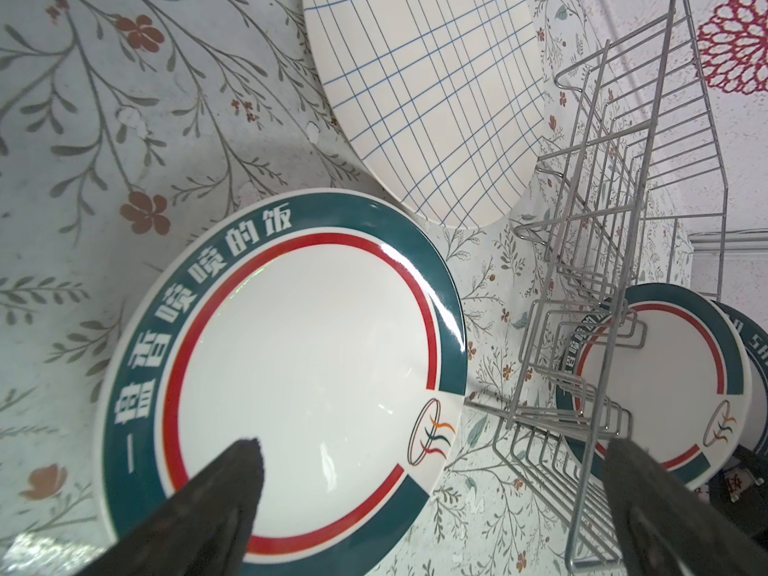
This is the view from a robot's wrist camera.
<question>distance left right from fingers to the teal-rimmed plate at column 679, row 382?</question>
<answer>21.0 cm right.</answer>
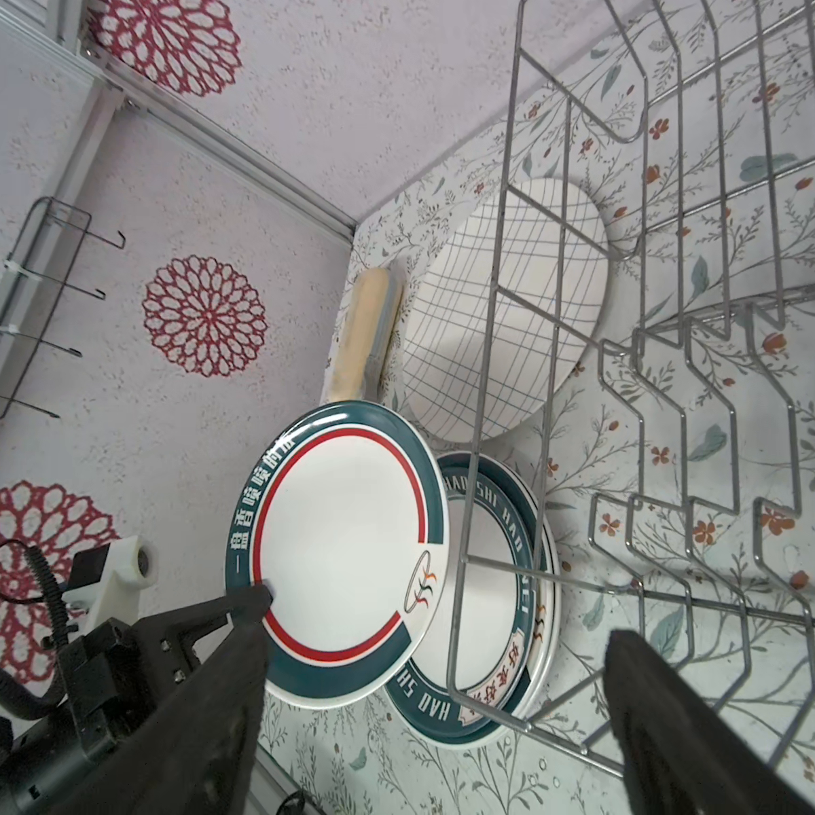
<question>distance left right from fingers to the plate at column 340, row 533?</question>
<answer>6.5 cm left.</answer>
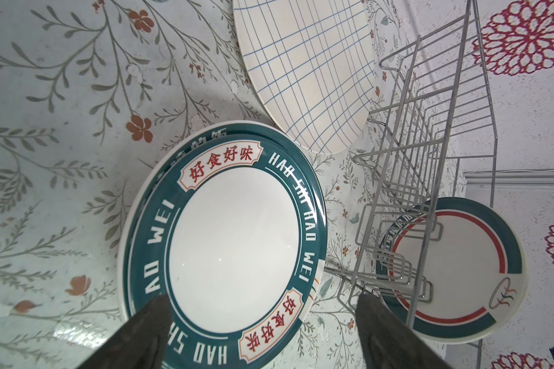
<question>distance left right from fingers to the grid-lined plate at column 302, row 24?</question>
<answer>4.9 cm right.</answer>
